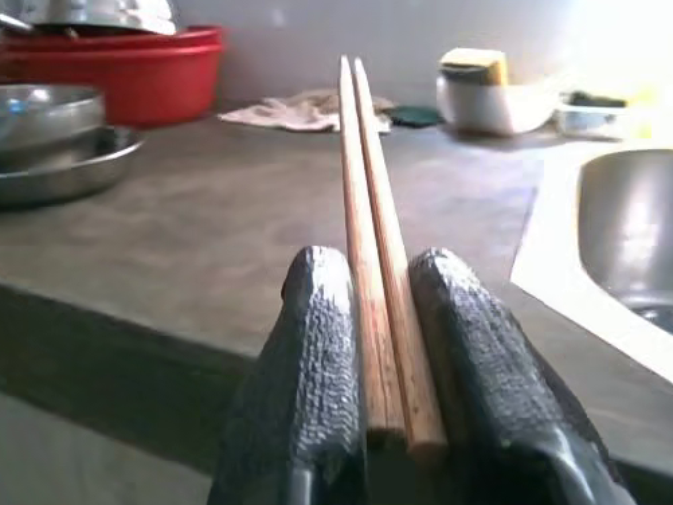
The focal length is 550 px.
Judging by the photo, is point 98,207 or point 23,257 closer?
point 23,257

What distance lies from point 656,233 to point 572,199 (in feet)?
0.825

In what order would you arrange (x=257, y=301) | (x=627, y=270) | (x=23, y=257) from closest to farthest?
(x=257, y=301), (x=23, y=257), (x=627, y=270)

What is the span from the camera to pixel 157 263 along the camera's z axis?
29.8cm

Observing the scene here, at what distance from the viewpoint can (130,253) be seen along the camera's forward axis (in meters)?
0.312

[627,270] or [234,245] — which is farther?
[627,270]

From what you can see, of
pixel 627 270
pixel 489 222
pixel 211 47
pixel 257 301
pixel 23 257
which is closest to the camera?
pixel 257 301

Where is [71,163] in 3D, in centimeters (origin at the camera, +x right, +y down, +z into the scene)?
(-20.2, -6.8, 40.9)

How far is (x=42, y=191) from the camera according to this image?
37.5 cm

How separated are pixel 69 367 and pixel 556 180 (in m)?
0.376

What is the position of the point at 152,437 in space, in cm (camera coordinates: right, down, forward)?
(-8.9, 8.9, 26.8)

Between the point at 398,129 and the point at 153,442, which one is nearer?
the point at 153,442

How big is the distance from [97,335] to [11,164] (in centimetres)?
19.7

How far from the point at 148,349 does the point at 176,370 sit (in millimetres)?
16

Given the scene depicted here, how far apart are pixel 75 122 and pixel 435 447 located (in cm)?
41.0

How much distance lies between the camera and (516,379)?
0.207 feet

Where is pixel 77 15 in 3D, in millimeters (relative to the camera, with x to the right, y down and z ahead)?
(-298, -272, 604)

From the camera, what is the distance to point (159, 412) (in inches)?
10.12

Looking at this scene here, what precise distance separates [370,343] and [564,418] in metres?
0.029

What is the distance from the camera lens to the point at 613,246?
1.877 feet

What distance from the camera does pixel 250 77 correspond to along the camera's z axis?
2.727 feet

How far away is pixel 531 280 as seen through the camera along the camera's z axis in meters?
0.278

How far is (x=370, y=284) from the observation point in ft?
0.309
